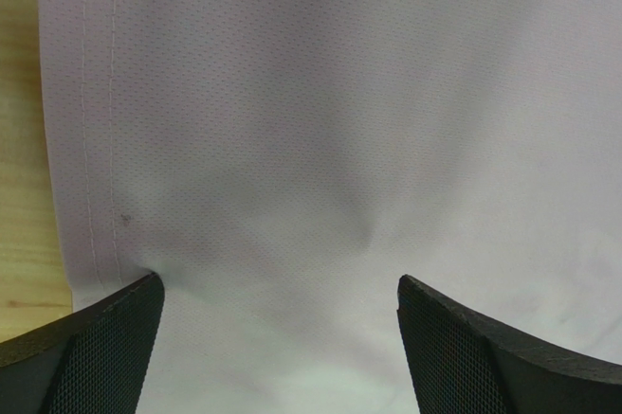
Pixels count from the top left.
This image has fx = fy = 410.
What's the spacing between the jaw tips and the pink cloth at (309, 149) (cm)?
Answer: 4.9 cm
